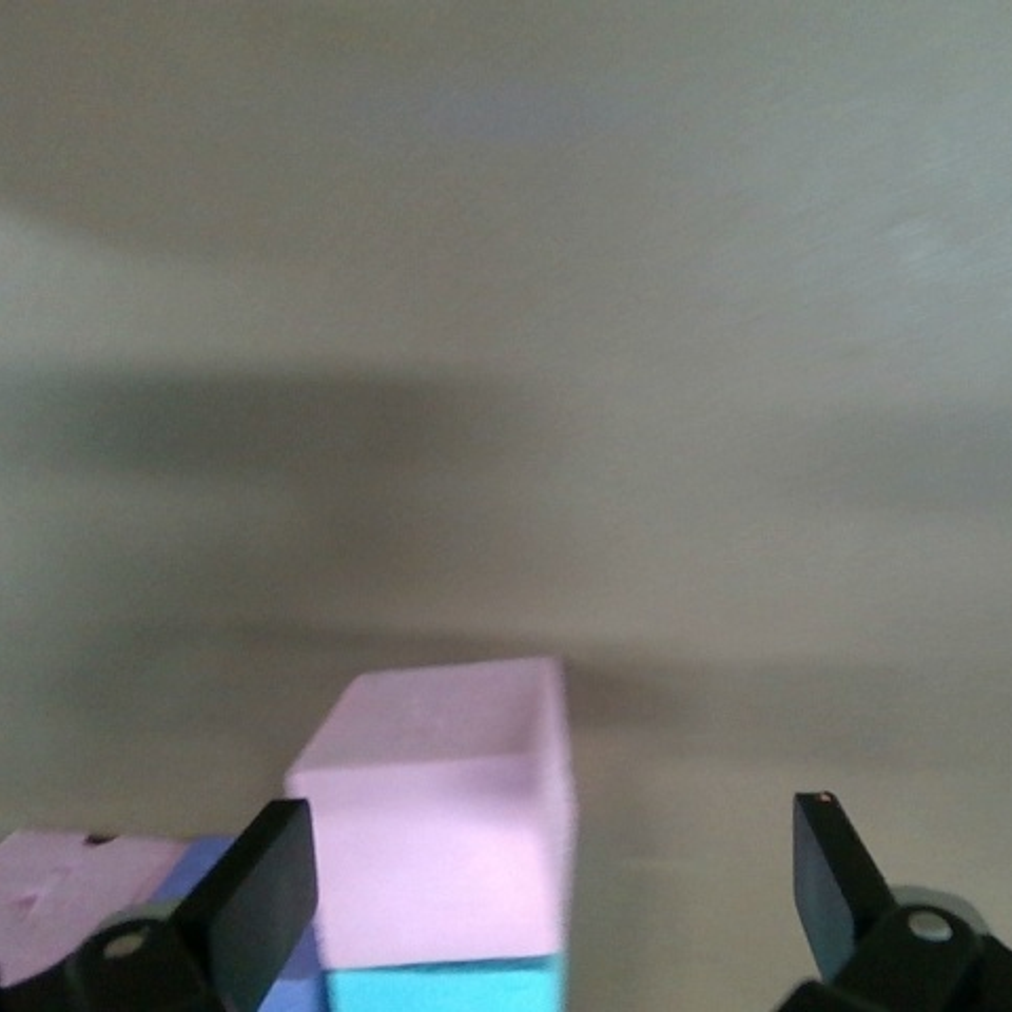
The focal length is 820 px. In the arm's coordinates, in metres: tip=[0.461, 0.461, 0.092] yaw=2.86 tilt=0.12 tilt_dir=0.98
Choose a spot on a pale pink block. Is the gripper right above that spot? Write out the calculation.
Pale pink block: at (30, 901)
Spot straight below the gripper: (582, 632)
Offset right in the image ≈ -0.166 m
Offset up in the image ≈ -0.073 m
Image right, in the arm's axes = (cos(yaw), sin(yaw)) = (cos(2.86), sin(2.86)) = (-0.961, 0.278)
Image up, in the arm's axes = (-sin(yaw), cos(yaw)) = (-0.278, -0.961)
Move = offset right × image right + offset up × image up = -0.166 × (-0.961, 0.278) + (-0.073) × (-0.278, -0.961) = (0.180, 0.024) m
Target = tip + move = (0.461, 0.461) + (0.180, 0.024) = (0.641, 0.485) m
Length of the move = √(0.180² + 0.024²) = 0.182 m
Lined up (within 0.02 m)? 0.182 ≥ 0.02, so no
